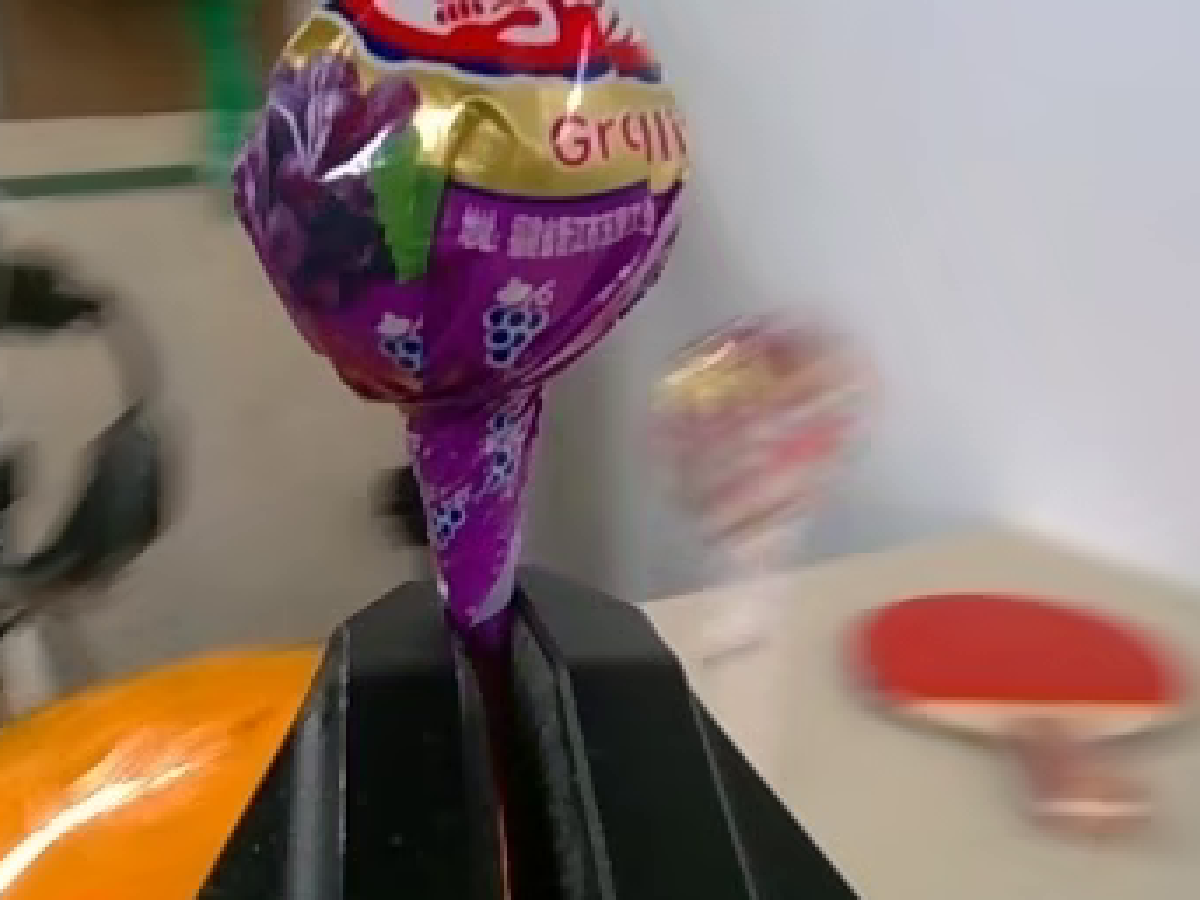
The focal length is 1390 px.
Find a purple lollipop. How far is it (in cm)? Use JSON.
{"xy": [470, 166], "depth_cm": 8.3}
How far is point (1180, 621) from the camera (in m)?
0.750
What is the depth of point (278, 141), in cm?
9.2
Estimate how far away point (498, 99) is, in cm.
8.4
